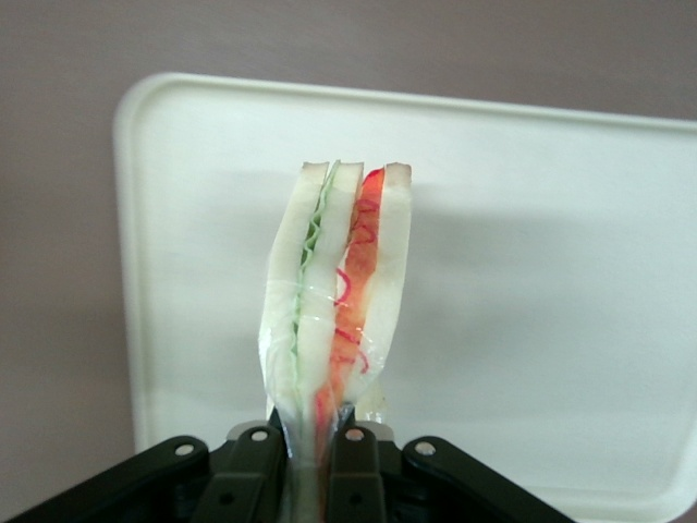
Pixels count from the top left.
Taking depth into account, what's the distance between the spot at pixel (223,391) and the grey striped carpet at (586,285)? no grey striped carpet in view
dist the sandwich at (334,295) to the spot at pixel (323,503)? 5.7 cm
